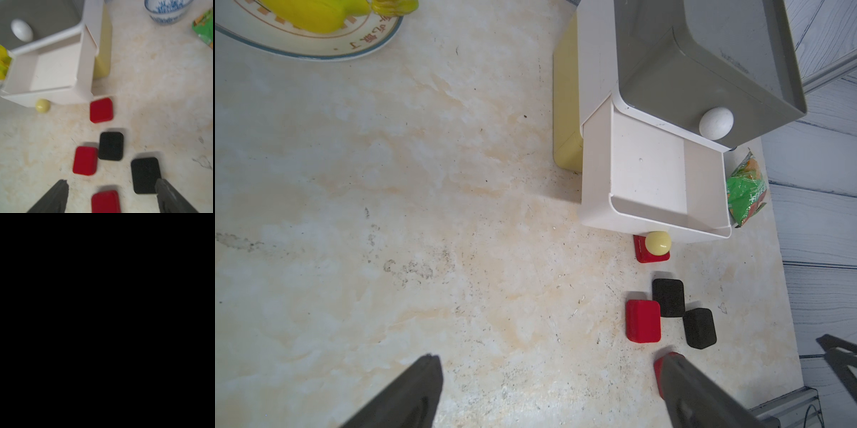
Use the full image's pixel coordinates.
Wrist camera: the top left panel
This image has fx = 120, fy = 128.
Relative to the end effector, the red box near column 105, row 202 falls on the left.
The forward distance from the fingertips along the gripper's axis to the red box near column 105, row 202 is 6.8 centimeters.
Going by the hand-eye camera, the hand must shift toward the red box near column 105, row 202 down.
